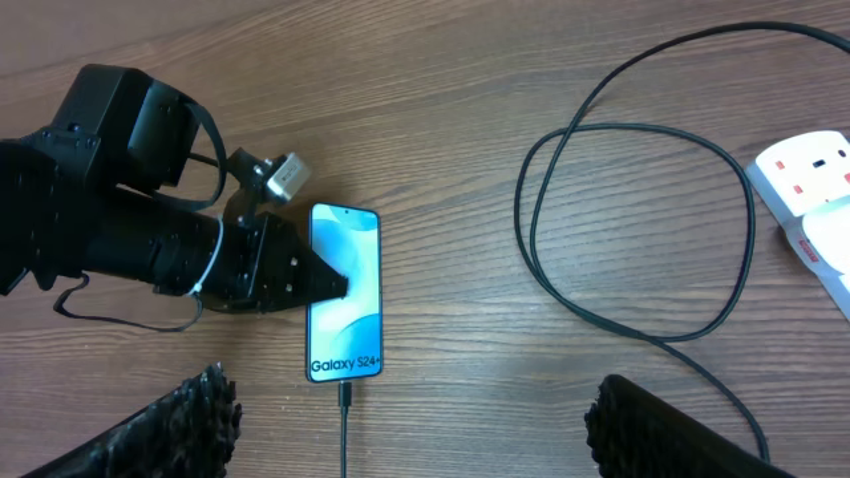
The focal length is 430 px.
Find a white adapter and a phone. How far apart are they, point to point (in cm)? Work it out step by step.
White adapter: pixel (798, 173), depth: about 32.8 cm
Phone: pixel (343, 353), depth: about 39.4 cm
Difference across the image: about 39.3 cm
Depth difference = 39.4 - 32.8 = 6.6 cm
Straight-line distance = sqrt(difference across the image^2 + depth difference^2) = sqrt(39.3^2 + 6.6^2) = 39.9 cm
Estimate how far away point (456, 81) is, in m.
0.446
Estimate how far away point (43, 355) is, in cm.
51.6
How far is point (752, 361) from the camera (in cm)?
33.5
